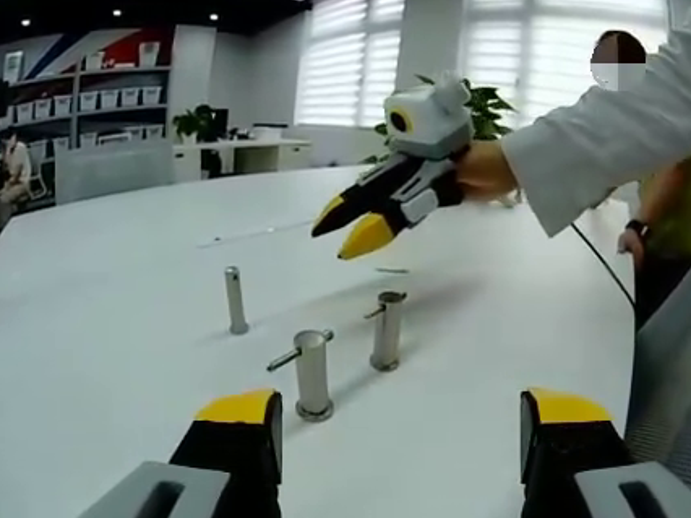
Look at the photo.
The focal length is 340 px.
Query: Estimate the camera's range to pixel (599, 184). [mm] A rough figure will do. Number only.
Result: 271
Query: Given 4000 millimetres, is pixel (442, 60) nearer the camera than that?
Result: yes
Query: Which is nearer in depth, pixel (174, 226) or pixel (141, 405)?
Result: pixel (141, 405)
